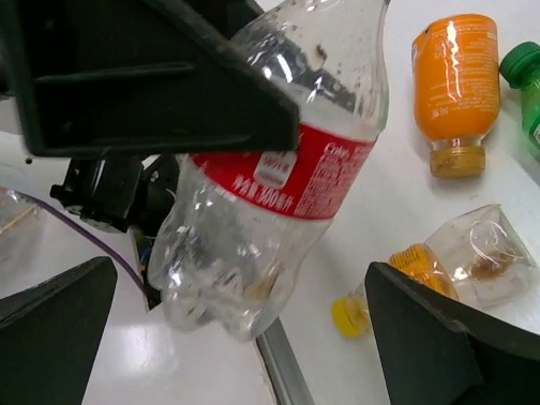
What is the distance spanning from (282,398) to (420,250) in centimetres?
18.3

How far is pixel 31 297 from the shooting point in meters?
0.104

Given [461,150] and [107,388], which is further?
[107,388]

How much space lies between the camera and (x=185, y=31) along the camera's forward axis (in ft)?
0.412

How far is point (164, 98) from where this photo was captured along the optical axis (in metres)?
0.134

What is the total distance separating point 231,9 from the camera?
208 mm

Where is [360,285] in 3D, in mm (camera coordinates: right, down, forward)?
(79, 73, 365)

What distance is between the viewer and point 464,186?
0.354 metres

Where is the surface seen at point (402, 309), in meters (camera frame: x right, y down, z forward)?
(0.036, 0.029, 0.113)

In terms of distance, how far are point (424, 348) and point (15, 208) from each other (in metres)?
0.898

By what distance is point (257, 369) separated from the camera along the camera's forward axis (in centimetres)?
39.3

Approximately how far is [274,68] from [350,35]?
0.028m

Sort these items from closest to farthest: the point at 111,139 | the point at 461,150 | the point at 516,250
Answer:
the point at 111,139
the point at 516,250
the point at 461,150

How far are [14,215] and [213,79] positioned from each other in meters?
0.846

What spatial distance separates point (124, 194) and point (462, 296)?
335 mm

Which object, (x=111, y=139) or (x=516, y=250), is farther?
(x=516, y=250)

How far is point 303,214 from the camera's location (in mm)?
148

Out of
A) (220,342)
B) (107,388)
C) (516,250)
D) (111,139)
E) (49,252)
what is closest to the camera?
(111,139)

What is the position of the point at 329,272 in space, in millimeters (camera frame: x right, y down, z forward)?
(56, 66, 395)

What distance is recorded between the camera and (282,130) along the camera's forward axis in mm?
126

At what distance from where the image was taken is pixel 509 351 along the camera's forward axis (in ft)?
0.232

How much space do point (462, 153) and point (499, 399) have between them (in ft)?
0.969

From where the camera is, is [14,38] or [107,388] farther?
[107,388]
